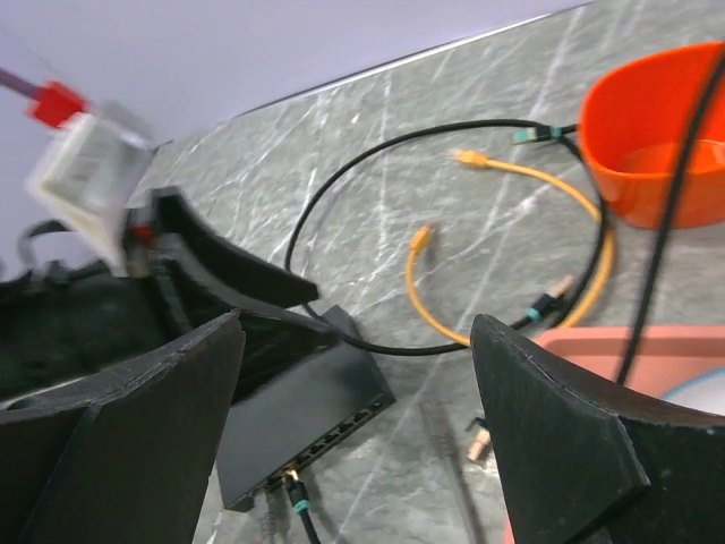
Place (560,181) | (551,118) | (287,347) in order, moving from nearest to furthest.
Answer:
(287,347)
(560,181)
(551,118)

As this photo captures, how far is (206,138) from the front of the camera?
0.802 meters

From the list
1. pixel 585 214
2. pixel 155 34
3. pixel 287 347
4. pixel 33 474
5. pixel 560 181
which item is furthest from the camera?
pixel 155 34

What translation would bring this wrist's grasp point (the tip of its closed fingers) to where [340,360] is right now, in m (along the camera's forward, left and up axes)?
(0.217, 0.020, -0.056)

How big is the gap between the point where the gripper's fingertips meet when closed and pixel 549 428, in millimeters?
78

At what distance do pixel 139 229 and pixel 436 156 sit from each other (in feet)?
1.074

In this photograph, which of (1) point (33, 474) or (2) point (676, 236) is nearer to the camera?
(1) point (33, 474)

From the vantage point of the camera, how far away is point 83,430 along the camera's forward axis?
0.069 meters

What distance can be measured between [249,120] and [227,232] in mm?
252

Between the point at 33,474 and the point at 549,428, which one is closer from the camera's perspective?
the point at 33,474

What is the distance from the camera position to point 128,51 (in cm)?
72.3

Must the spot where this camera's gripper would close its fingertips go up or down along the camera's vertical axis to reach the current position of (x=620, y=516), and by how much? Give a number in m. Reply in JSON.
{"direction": "down", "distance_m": 0.017}

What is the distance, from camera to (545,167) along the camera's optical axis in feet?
1.305

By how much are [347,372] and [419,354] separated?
0.060 m

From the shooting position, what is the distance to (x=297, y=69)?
0.699 meters

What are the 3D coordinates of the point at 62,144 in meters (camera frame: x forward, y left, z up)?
(0.184, 0.128, 0.052)

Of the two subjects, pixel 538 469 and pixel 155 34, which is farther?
pixel 155 34

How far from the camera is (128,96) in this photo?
81.4 cm

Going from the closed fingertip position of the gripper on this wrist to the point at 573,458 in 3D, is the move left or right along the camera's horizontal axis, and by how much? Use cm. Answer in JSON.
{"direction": "right", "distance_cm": 3.9}

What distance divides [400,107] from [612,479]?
1.796ft

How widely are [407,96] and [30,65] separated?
67.5 cm

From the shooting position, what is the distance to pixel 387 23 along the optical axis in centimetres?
59.9

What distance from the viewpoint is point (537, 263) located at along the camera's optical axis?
352 mm

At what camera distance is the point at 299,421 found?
0.355 metres

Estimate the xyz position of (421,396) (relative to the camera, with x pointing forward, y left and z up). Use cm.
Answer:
(34.2, -3.9, -9.7)

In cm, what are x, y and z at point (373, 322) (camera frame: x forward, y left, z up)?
(40.2, -0.2, -4.7)

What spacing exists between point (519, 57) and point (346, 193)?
0.246 meters
